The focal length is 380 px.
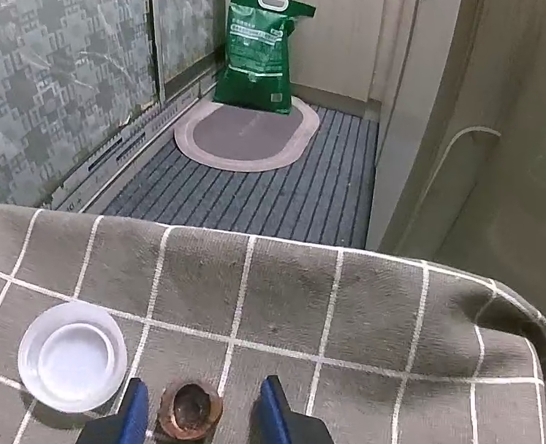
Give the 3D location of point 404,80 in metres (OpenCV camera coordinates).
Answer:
(0.292, -0.312, 0.747)

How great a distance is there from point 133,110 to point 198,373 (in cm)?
88.9

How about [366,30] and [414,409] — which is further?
[366,30]

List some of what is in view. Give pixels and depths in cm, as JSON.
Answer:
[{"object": "dark striped runner", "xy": [254, 181], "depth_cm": 95.8}, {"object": "brown nutshell", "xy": [190, 410], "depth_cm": 10.7}, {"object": "oval grey mat", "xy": [245, 136], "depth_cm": 111.6}, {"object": "grey checked cloth", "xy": [358, 317], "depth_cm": 12.7}, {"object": "green sack", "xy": [258, 58], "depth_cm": 116.3}]

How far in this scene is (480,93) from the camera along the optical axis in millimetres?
349

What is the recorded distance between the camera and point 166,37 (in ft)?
3.23

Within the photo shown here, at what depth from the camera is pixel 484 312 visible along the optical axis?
0.13m

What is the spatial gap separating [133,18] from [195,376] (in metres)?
0.88

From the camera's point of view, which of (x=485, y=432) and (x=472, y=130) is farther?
(x=472, y=130)

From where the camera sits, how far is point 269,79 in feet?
3.90

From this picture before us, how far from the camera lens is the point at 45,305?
12.6 cm

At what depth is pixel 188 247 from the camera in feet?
0.45

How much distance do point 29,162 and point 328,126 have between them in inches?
37.00

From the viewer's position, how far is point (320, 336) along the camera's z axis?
12.8cm

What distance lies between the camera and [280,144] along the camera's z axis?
111.0 centimetres

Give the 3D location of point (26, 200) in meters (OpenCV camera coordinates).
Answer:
(-0.447, -0.057, 0.586)

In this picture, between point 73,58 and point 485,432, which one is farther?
point 73,58

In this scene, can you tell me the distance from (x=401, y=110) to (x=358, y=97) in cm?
63.5
